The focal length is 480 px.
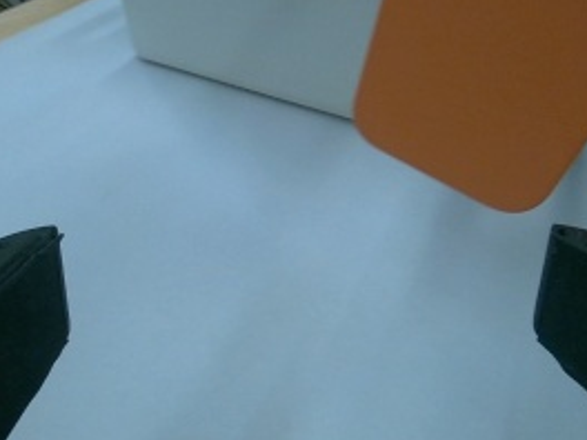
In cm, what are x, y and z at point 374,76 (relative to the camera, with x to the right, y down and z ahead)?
(2.9, -5.2, 17.6)

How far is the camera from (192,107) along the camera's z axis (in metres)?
0.34

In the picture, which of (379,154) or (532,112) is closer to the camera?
(532,112)

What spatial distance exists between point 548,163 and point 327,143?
172 mm

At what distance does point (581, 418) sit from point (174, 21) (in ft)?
1.06

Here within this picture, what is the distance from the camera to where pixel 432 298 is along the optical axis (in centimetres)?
23.6

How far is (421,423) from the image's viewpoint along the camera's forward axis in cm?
19.3

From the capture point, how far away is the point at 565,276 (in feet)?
0.29

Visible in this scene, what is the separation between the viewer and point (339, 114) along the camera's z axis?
0.33 meters

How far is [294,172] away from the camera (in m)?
0.29

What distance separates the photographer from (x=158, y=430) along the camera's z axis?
0.591ft

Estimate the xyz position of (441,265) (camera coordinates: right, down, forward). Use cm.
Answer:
(7.4, 2.3, 25.1)

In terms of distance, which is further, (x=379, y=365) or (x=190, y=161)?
(x=190, y=161)

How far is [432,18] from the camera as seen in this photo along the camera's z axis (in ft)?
0.52

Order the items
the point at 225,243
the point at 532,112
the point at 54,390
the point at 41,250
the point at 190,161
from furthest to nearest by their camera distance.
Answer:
the point at 190,161 > the point at 225,243 > the point at 54,390 > the point at 532,112 > the point at 41,250

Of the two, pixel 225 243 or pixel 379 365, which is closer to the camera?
pixel 379 365

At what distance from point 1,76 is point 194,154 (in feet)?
0.61

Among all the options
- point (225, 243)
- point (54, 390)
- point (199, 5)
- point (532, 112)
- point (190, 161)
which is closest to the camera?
point (532, 112)

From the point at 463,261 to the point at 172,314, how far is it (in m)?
0.15

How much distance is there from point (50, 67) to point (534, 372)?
38.0 cm

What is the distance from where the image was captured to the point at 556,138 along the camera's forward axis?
0.15 m

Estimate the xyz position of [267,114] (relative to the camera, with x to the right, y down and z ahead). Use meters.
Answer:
(-0.018, -0.074, 0.337)

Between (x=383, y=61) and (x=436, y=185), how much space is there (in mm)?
139
